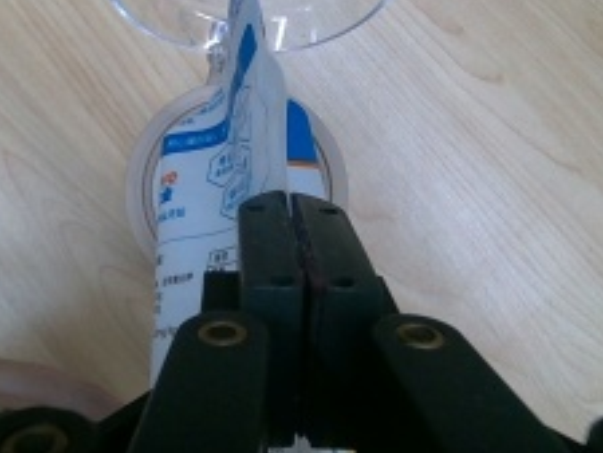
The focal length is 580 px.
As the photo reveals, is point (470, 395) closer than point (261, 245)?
Yes

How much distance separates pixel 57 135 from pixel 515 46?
0.246m

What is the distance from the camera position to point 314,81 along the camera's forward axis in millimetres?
306

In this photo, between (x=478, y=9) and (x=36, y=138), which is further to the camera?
(x=478, y=9)

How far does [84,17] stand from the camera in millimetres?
286

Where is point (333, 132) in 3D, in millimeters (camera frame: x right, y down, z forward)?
(16, -49, 307)

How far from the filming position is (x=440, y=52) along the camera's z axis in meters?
0.318

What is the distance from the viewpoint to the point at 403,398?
0.066 m

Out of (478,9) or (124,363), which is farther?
(478,9)

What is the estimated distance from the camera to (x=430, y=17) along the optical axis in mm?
318

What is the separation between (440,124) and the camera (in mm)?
317

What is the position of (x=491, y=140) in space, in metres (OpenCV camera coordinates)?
(0.100, -0.046, 0.322)

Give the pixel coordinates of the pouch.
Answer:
[207, 186]

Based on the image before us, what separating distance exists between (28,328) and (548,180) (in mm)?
281

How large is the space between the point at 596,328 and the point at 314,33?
0.217 m

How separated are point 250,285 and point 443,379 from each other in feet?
0.093

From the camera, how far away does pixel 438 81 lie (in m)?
0.317

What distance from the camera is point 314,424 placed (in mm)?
86
